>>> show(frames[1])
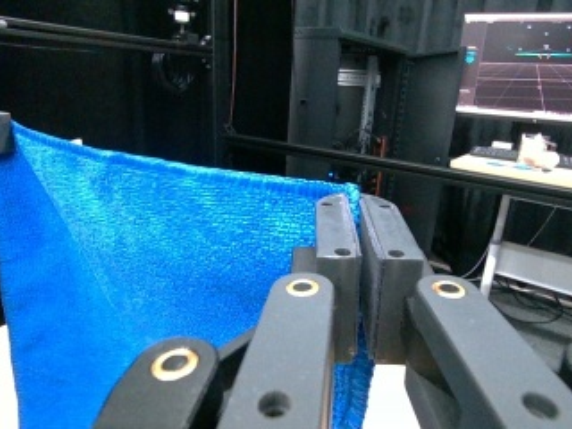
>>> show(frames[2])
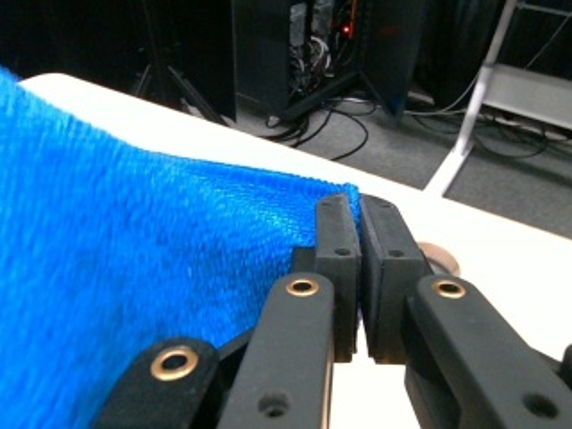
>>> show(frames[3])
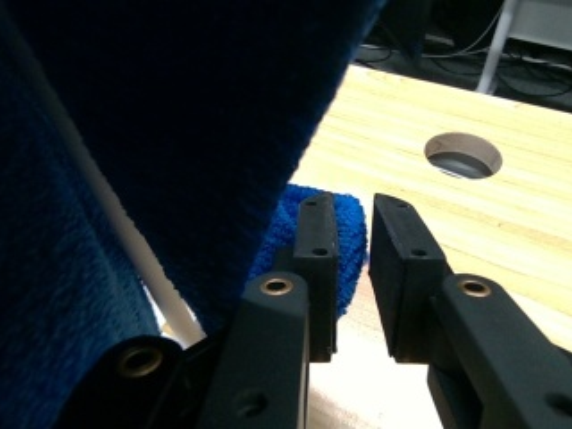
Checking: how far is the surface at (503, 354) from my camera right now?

0.05 m

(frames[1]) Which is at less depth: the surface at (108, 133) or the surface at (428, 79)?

the surface at (108, 133)

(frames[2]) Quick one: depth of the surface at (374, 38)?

1.65 m

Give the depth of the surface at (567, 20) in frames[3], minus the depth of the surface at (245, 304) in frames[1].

0.95 m

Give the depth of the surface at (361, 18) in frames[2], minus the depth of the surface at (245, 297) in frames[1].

1.56 m

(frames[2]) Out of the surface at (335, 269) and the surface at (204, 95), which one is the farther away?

the surface at (204, 95)

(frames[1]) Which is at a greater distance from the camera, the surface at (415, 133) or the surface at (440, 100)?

the surface at (415, 133)

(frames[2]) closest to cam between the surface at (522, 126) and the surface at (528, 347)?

the surface at (528, 347)

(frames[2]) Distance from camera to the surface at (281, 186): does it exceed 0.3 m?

no

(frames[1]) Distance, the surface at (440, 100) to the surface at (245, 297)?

1.53 m

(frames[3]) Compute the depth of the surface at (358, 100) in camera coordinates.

0.30 m

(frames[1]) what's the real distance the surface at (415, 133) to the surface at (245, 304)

1.73 m

